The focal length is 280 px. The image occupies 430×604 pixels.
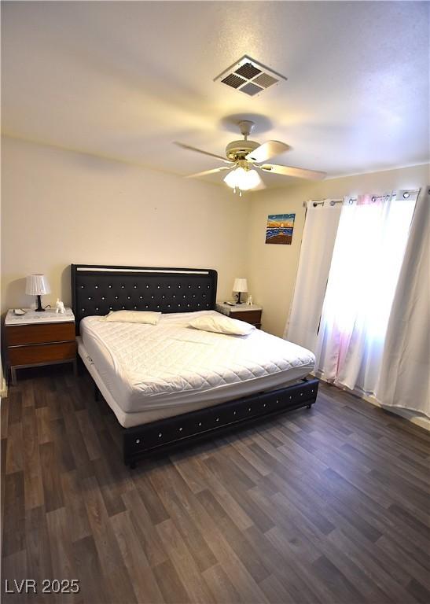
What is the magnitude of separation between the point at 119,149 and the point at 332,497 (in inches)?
142

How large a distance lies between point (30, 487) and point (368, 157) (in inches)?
146

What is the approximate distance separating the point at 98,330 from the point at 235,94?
2.35 m

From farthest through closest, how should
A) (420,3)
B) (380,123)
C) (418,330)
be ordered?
(418,330) → (380,123) → (420,3)

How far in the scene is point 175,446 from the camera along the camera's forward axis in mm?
2043

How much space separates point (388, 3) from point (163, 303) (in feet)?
10.9

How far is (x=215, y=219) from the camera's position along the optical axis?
4270 mm

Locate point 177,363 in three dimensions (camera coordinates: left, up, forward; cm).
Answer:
(30, -50, 226)

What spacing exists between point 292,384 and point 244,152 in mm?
2115

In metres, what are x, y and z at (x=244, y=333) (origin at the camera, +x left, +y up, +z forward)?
(-0.33, -0.36, 3.13)

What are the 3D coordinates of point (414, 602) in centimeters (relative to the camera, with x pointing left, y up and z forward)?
(-93, -141, 131)

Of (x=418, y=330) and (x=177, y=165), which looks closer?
(x=418, y=330)

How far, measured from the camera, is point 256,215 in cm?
449

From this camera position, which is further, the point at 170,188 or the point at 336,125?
the point at 170,188

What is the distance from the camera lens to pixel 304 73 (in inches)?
58.1

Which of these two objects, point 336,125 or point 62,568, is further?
point 336,125

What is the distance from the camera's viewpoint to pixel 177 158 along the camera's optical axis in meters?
3.09

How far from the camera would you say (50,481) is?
1.77 m

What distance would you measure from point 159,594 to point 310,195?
154 inches

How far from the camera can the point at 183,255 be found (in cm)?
409

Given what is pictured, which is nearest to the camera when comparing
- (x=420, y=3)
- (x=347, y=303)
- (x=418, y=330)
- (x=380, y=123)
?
(x=420, y=3)

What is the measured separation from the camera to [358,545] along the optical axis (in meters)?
1.55

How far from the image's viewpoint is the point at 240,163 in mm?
2191
